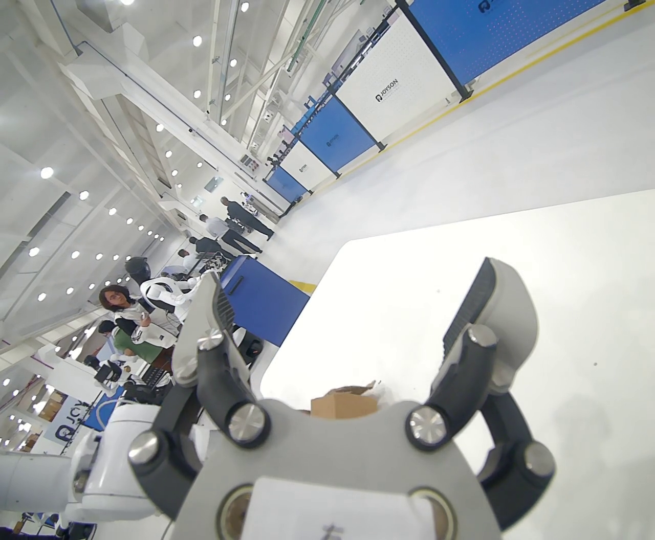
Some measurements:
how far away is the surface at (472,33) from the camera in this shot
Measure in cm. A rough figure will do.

~225 cm

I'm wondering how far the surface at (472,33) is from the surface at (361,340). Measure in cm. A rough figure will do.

~315 cm

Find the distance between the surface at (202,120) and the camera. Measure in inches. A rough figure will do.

~178 in

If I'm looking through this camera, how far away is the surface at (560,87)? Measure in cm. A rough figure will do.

~162 cm

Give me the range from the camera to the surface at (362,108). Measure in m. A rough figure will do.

~3.57 m

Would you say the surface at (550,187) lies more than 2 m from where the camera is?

no

